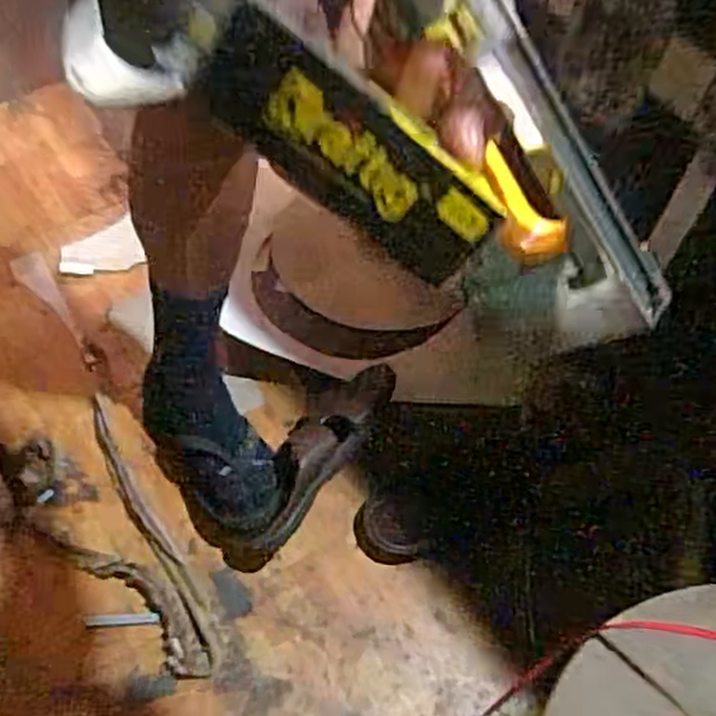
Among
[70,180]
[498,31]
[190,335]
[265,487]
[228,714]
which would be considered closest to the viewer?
[498,31]

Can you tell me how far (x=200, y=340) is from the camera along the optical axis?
3.012 feet

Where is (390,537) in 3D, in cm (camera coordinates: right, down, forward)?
(3.6, 20.4, 87.4)

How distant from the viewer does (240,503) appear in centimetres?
84.0

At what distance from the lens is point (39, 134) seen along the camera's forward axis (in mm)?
1188

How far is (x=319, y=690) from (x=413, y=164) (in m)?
0.624

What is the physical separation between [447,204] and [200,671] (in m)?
0.602

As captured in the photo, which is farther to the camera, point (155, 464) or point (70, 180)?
point (70, 180)

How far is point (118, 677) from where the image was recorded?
719mm

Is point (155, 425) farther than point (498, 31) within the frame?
Yes

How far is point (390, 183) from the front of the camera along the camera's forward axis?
291mm

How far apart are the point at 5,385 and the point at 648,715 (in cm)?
76.3

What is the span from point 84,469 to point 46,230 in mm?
402

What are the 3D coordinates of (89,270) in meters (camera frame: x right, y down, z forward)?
(-0.357, -0.114, 1.034)

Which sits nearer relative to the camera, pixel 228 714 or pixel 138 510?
pixel 228 714

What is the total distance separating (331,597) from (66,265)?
1.852 ft

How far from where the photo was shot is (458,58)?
12.67 inches

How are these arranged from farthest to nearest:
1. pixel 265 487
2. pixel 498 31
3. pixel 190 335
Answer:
pixel 190 335, pixel 265 487, pixel 498 31

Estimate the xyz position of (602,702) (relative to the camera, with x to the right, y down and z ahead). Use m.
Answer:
(0.162, 0.230, 0.512)

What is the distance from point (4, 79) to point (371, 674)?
1059mm

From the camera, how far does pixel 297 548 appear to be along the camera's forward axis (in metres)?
0.858

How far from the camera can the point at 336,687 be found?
767mm

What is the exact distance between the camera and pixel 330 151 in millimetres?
283
